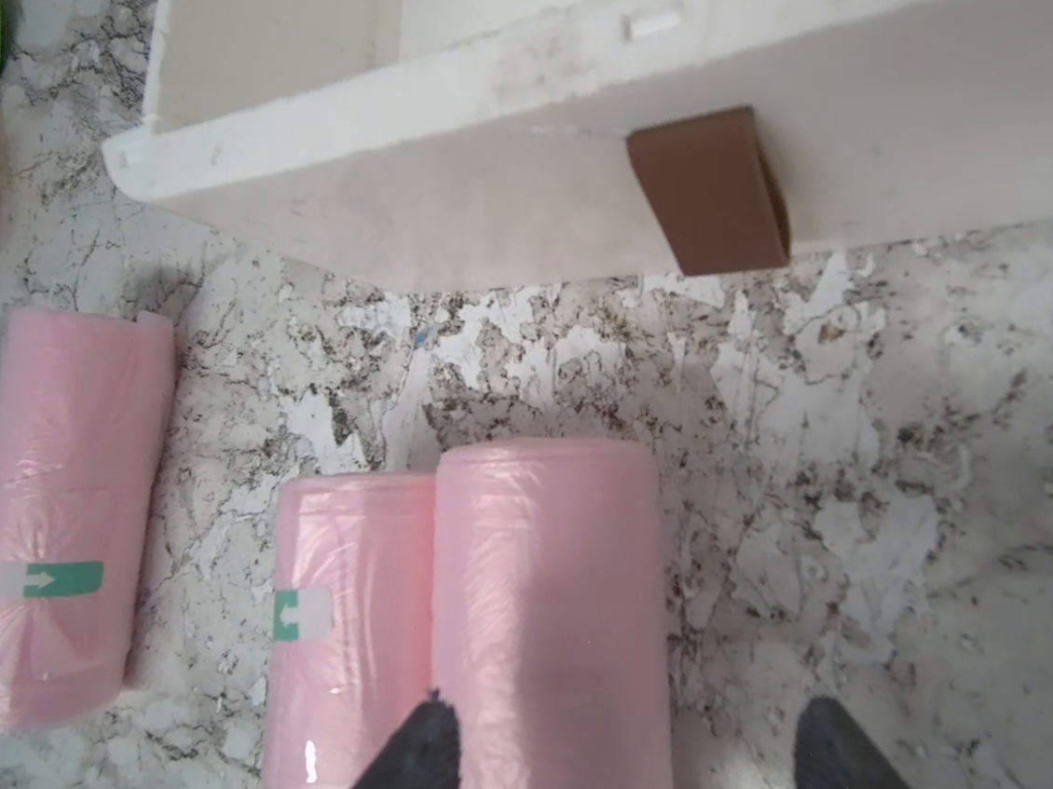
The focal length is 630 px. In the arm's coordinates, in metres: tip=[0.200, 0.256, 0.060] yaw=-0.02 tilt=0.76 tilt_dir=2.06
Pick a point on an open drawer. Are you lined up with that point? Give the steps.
Open drawer: at (386, 129)
Going straight down, the gripper lands at: (680, 687)
Error right in the image ≈ -0.031 m
Error up in the image ≈ 0.088 m
Image right, in the arm's axes = (cos(yaw), sin(yaw)) = (cos(-0.02), sin(-0.02)) = (1.000, -0.020)
Image up, in the arm's axes = (-sin(yaw), cos(yaw)) = (0.020, 1.000)
Move = error right × image right + error up × image up = -0.031 × (1.000, -0.020) + 0.088 × (0.020, 1.000) = (-0.029, 0.089) m
New position = tip + move = (0.200, 0.256) + (-0.029, 0.089) = (0.171, 0.345) m
Length of the move = √((-0.029)² + 0.089²) = 0.094 m
Lined up (within 0.02 m)? 0.094 ≥ 0.02, so no
